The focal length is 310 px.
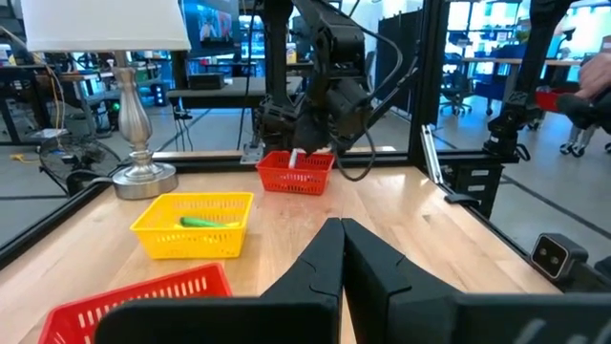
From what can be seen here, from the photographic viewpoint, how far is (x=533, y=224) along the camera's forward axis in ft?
6.909

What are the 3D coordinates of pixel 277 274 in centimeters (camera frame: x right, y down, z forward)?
(-4.1, 13.3, 41.4)

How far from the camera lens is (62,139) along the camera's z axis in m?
3.141

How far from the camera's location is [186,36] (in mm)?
588

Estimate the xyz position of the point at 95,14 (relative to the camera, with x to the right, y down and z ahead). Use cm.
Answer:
(-33.6, -25.4, 48.5)

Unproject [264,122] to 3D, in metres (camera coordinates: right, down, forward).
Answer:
(-0.090, -0.110, 0.650)

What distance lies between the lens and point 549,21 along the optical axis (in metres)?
0.672

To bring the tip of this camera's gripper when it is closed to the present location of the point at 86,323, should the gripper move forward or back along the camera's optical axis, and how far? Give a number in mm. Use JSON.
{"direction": "forward", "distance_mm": 184}

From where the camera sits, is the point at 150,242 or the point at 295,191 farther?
the point at 295,191

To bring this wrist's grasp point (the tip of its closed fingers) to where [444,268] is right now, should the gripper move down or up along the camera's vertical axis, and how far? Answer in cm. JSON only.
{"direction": "down", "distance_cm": 11.0}

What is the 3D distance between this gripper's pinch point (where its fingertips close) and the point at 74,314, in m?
0.312

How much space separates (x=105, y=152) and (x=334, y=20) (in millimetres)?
2641

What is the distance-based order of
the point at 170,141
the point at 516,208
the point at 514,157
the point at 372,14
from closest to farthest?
the point at 514,157, the point at 516,208, the point at 170,141, the point at 372,14

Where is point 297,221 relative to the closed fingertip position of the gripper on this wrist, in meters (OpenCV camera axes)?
(-0.029, 0.062, 0.435)

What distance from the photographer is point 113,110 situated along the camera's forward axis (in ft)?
13.421

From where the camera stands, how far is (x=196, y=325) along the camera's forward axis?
0.036m

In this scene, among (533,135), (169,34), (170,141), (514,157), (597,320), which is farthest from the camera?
(533,135)

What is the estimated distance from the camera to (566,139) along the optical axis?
4008mm

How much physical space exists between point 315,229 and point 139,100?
439mm

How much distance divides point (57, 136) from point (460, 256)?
155.36 inches

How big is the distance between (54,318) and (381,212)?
474mm

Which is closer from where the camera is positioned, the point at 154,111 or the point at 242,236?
the point at 242,236

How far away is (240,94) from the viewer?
110.9cm

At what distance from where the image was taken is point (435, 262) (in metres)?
0.437

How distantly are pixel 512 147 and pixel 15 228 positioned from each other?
2837 mm

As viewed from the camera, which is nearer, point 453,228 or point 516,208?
point 453,228

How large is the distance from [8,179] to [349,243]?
3.928 meters
